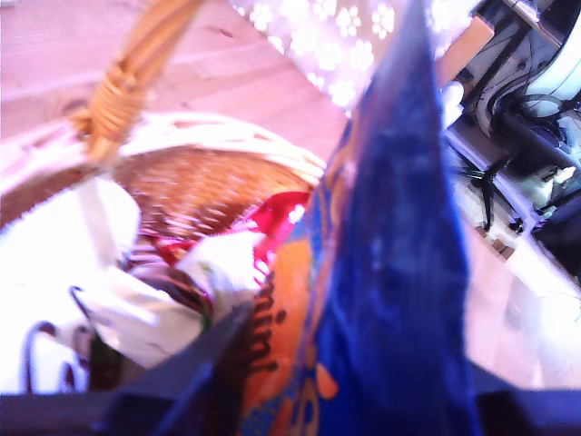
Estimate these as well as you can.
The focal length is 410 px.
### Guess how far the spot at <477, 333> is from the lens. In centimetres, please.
40.0 centimetres.

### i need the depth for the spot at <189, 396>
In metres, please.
Estimated at 0.080 metres.

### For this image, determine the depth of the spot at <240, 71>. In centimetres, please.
46.8 centimetres.

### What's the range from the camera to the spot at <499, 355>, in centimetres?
Somewhere near 39.7 centimetres.

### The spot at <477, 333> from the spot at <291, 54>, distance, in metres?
About 0.405 metres.

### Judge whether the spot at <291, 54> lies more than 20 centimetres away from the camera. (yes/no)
yes

